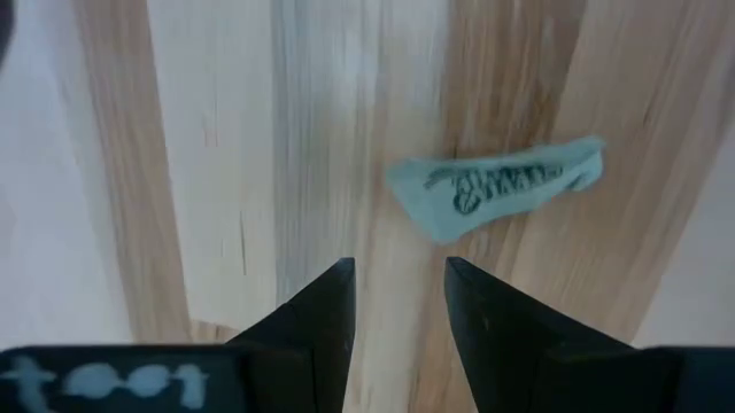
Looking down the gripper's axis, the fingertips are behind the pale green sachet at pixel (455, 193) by 1 centimetre.
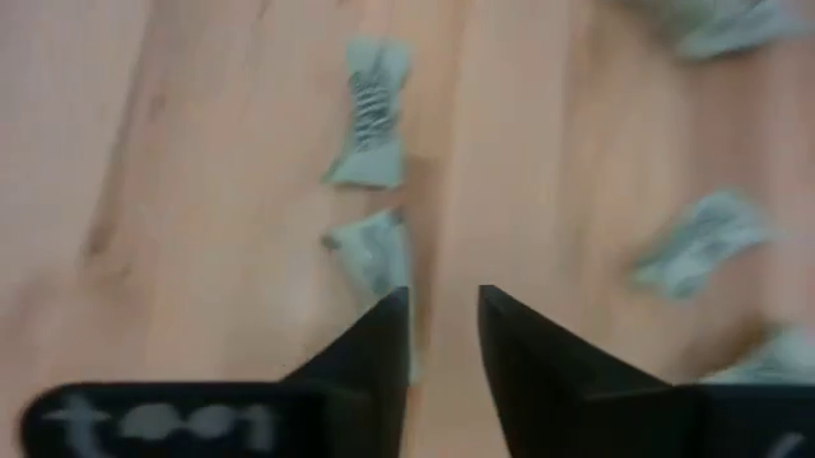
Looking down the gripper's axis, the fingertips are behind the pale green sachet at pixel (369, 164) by 6 centimetres.
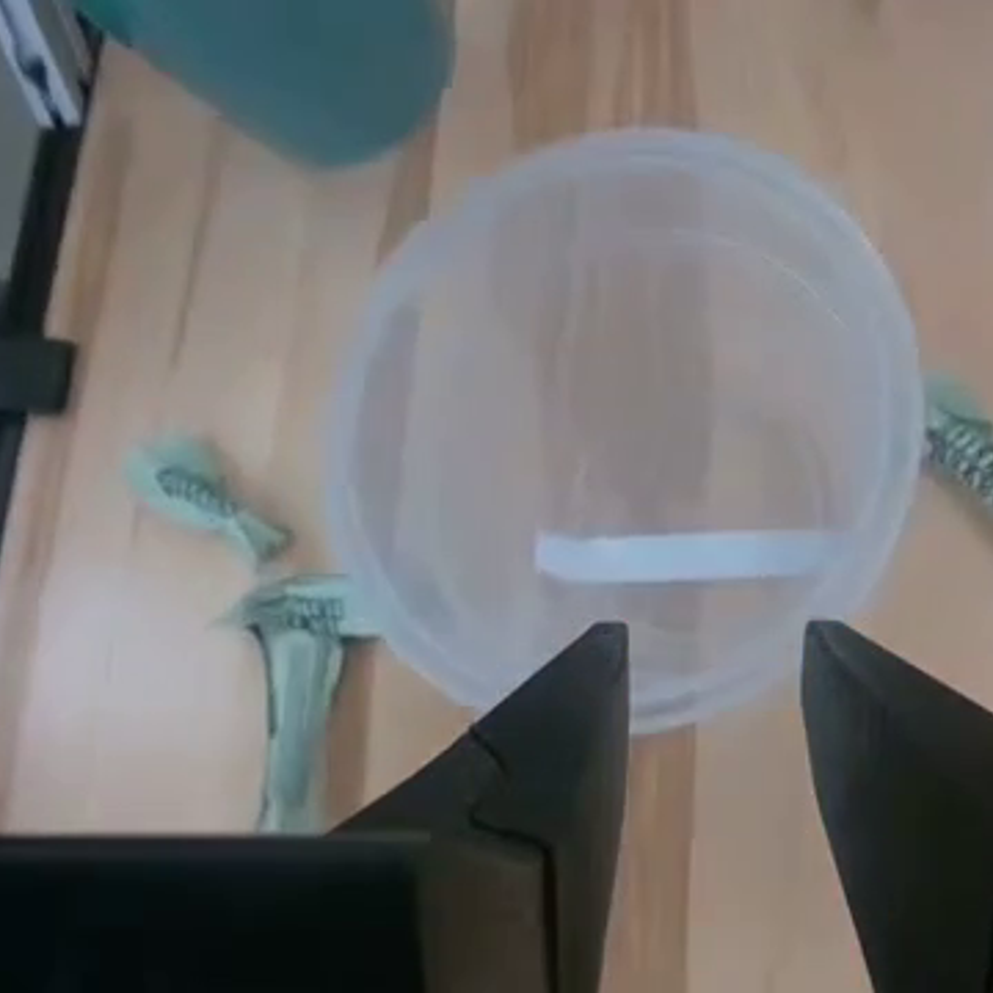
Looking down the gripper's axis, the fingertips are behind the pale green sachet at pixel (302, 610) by 12 centimetres.
